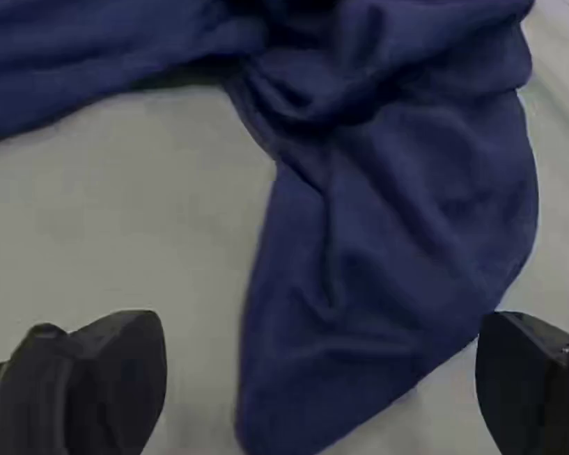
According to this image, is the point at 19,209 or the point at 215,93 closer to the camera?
the point at 19,209

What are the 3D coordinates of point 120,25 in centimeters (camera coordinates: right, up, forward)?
(-8.1, 9.2, 16.2)

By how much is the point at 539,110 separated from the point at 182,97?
0.240m

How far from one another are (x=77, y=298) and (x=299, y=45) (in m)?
0.150

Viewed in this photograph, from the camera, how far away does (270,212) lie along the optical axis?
0.154m

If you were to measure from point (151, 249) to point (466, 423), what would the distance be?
0.140 m

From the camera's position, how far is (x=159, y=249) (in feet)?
0.473

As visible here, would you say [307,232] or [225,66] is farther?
[225,66]

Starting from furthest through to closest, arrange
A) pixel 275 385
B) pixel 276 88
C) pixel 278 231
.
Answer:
pixel 276 88
pixel 278 231
pixel 275 385

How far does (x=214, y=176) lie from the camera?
16.1 cm

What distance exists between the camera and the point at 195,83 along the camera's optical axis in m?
0.177

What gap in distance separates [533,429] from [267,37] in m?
0.192

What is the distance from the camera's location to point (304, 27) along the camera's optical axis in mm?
176

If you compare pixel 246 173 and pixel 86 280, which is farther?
pixel 246 173

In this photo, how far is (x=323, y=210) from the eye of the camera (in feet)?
0.513

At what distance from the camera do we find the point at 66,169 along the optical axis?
0.480 ft

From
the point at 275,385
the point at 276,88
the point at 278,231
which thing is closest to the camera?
the point at 275,385

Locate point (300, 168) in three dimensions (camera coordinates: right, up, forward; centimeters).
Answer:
(0.7, 2.5, 16.6)

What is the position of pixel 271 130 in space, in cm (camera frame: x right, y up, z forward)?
(-0.6, 4.3, 17.2)

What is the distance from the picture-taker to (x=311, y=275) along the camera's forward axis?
0.142 m

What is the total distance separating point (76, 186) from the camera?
0.476 ft

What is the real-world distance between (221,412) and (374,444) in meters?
0.055

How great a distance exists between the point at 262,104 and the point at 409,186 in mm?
76
